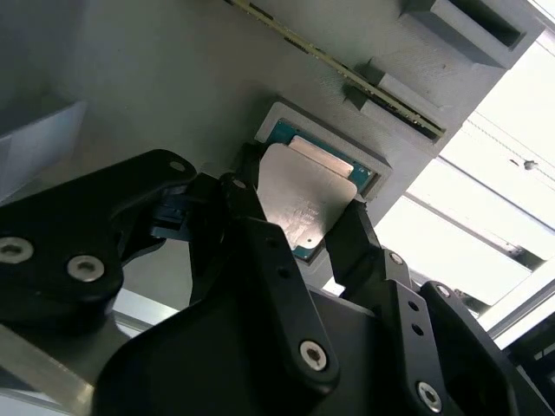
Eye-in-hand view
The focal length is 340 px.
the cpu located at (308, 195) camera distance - 14.2 cm
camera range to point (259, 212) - 10.1 cm
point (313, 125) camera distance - 13.4 cm
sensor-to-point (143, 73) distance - 13.5 cm
